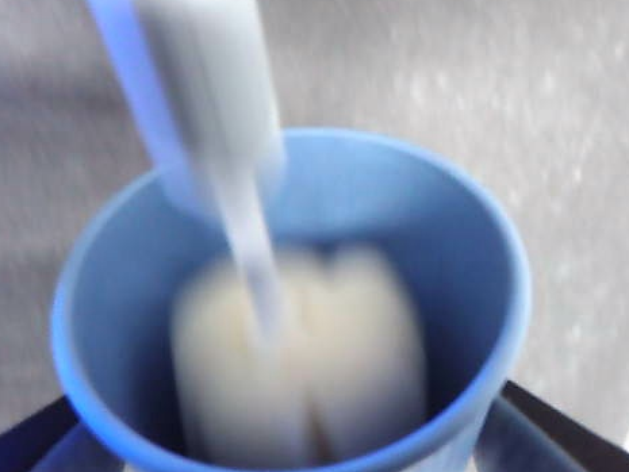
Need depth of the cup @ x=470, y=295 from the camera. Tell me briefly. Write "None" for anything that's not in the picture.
4.4 in, roughly.

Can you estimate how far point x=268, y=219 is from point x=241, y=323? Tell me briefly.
1.0 in or so.

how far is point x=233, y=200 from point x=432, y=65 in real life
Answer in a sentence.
They're about 6.8 in apart.

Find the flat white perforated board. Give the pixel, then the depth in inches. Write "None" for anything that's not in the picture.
None

